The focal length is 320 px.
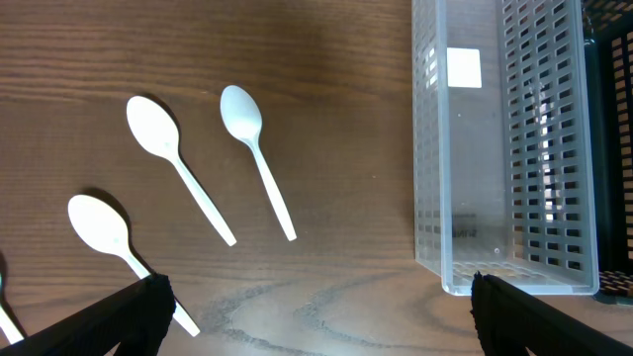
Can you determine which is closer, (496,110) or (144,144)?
(144,144)

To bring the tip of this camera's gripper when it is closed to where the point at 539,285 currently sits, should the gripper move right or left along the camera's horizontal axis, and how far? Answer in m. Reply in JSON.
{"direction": "right", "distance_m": 0.170}

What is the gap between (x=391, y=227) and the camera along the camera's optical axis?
33.0 centimetres

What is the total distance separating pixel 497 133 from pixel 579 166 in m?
0.101

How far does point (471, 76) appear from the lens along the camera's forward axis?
354 millimetres

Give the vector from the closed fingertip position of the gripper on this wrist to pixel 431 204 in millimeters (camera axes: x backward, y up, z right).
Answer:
(-181, 12, 98)

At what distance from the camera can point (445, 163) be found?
252mm

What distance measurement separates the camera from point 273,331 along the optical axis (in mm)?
308

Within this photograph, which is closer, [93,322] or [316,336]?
[93,322]

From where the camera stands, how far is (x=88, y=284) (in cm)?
29.5

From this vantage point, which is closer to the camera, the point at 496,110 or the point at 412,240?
the point at 412,240

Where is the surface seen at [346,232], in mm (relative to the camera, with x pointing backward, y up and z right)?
(-325, -55, 28)

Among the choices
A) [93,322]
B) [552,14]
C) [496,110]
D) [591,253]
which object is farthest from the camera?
[496,110]

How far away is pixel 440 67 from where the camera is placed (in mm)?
257

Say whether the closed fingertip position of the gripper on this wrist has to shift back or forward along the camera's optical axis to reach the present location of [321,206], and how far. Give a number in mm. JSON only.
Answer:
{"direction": "forward", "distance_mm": 230}

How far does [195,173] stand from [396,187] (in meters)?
0.203

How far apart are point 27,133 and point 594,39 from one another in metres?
0.597

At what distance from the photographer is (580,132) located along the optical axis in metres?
0.260

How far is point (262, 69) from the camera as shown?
33.3 cm

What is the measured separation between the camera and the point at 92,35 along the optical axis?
31.8cm

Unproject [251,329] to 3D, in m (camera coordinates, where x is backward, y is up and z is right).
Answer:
(-0.306, -0.145, -0.064)

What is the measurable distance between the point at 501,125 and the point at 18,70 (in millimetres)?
496

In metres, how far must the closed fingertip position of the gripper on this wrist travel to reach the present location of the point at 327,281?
0.233

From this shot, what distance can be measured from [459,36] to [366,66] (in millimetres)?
115

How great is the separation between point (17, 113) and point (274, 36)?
259 millimetres

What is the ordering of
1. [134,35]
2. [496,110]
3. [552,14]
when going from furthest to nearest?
1. [496,110]
2. [134,35]
3. [552,14]

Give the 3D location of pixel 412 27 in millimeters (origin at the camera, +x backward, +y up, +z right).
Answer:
(-352, 167, 103)
